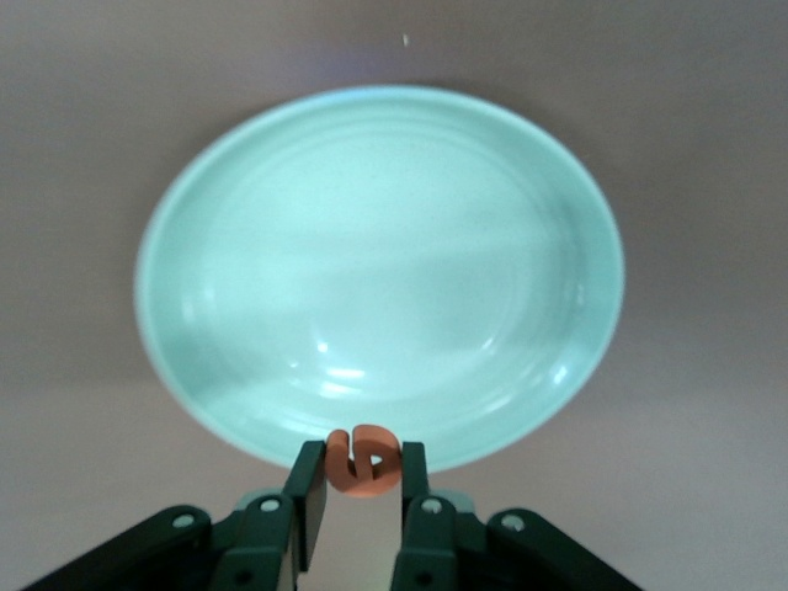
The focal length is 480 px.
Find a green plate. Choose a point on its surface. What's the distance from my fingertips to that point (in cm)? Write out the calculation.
Where the fingertips would meet: pixel (365, 470), depth ≈ 16.4 cm
Green plate: pixel (371, 246), depth ≈ 19.9 cm
Forward = object depth - fingertip depth = 19.9 - 16.4 = 3.5 cm
Right of the fingertips ≈ 0.0 cm
Down from the fingertips ≈ -8.1 cm
Straight-line distance = √(forward² + right² + down²) = √(3.5² + 0.0² + (-8.1)²) = 8.8 cm
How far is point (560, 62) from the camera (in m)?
0.165
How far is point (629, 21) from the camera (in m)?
0.159
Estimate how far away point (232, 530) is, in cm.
11.5
